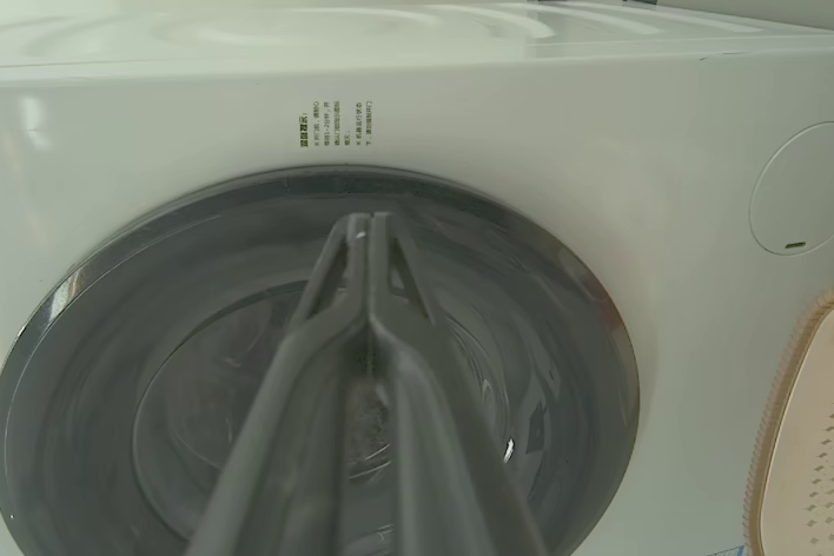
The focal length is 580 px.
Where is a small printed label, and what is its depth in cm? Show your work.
Position in the image: (333, 126)
Endpoints: (297, 123), (374, 123)
Span in pixels = 374 - 297 = 77 px
Real span ≈ 5.2 cm
Distance = focal length × real span / span in pixels = 580 × 5.2 / 77 = 39.2 cm
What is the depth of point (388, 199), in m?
0.389
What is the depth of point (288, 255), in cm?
40.8
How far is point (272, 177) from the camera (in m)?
0.378
